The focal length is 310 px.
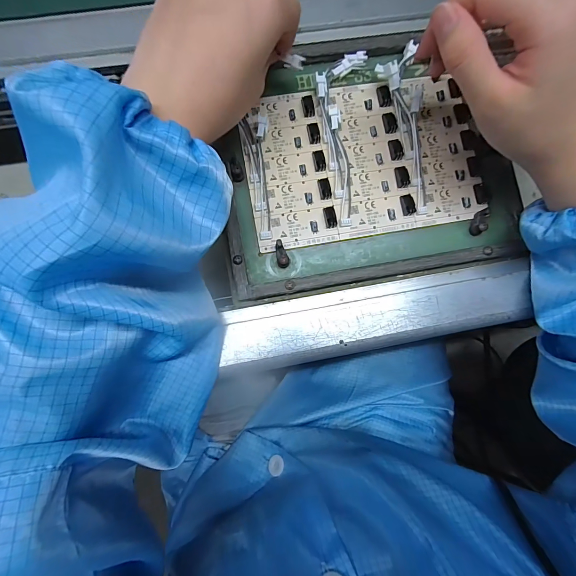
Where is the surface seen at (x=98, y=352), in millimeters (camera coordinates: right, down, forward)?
(-99, 34, 163)

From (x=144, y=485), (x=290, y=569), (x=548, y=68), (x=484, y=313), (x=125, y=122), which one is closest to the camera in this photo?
(x=125, y=122)

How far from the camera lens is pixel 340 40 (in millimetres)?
261

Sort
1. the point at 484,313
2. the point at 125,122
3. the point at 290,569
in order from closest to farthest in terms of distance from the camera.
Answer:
the point at 125,122 → the point at 290,569 → the point at 484,313

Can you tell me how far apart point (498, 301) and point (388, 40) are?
234 mm

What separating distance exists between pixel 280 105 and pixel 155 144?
0.159 meters

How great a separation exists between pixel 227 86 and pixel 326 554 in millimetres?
315

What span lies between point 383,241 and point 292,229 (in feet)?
0.245

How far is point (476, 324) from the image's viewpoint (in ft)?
0.807

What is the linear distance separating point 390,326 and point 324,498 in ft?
0.521

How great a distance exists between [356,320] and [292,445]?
0.195m

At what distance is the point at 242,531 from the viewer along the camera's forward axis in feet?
0.837

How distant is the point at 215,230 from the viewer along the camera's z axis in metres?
0.171

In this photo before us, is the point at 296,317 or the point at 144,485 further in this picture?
the point at 144,485

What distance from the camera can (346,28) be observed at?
0.867 ft

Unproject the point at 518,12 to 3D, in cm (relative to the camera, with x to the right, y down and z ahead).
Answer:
(11.5, -13.8, 15.7)

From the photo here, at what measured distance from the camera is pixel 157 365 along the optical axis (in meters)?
0.220

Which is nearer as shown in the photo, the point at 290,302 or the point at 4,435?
the point at 4,435

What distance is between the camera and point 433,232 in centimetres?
26.2

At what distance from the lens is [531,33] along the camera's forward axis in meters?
0.157

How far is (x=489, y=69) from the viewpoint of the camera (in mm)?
168

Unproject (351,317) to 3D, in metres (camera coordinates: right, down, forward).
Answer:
(0.049, 0.023, 0.239)

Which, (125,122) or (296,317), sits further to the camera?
(296,317)
